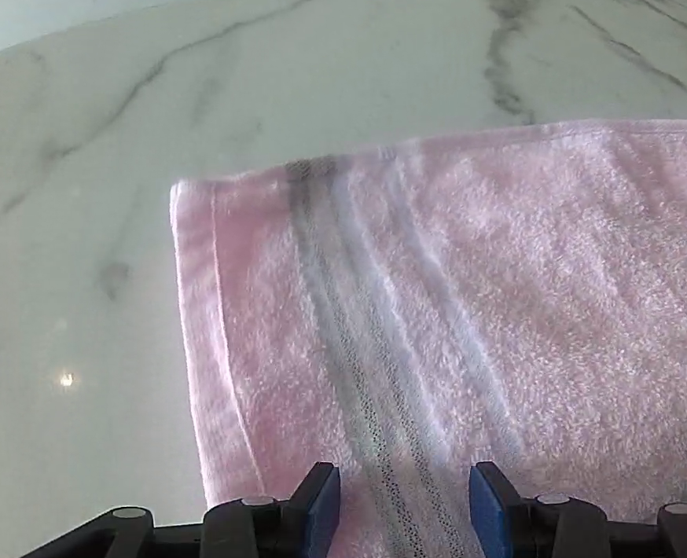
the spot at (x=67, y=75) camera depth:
12.5 inches
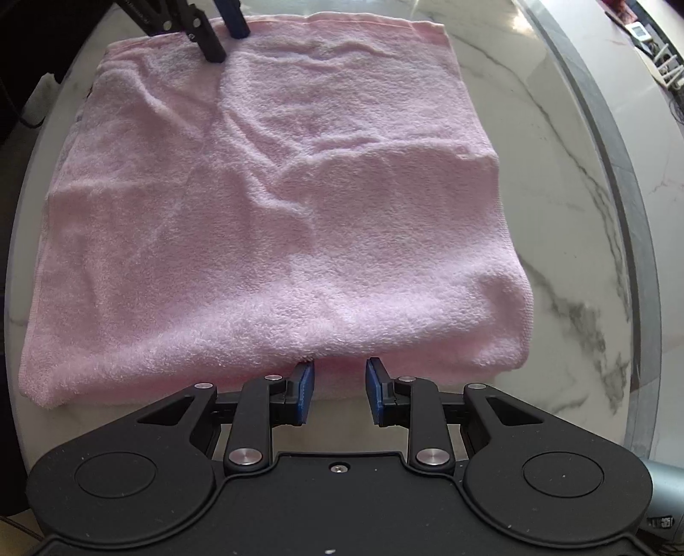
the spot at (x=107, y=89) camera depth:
6.7 inches
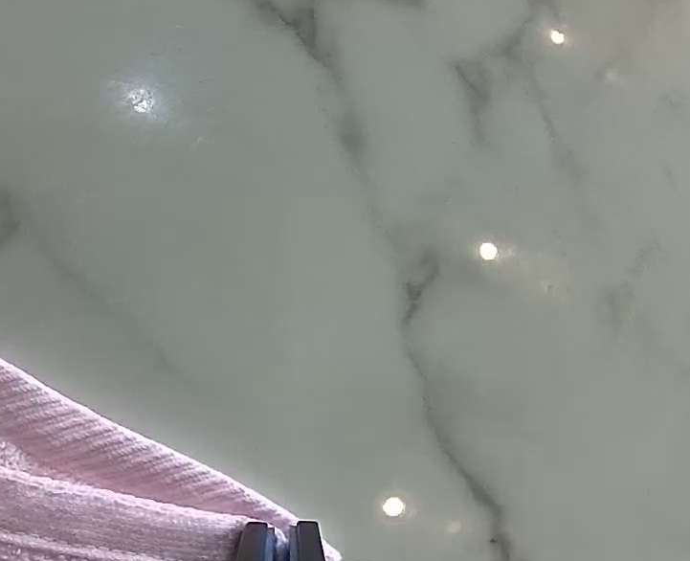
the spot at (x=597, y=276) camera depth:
7.9 inches
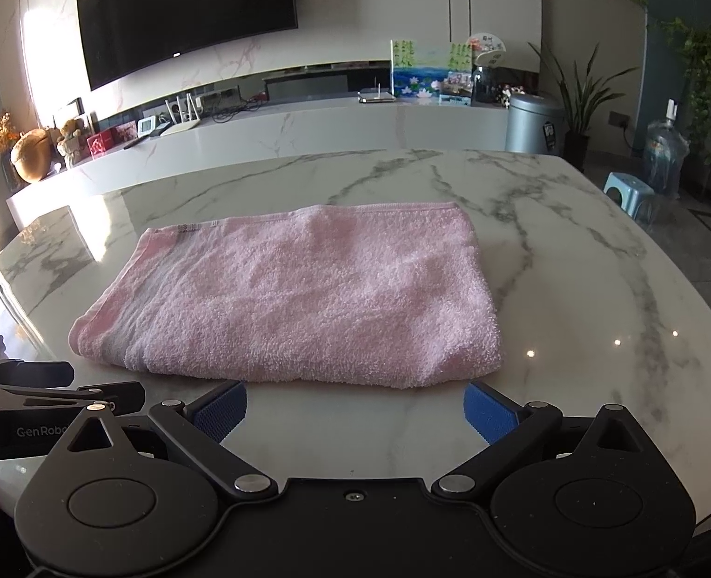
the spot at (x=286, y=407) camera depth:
7.4 inches
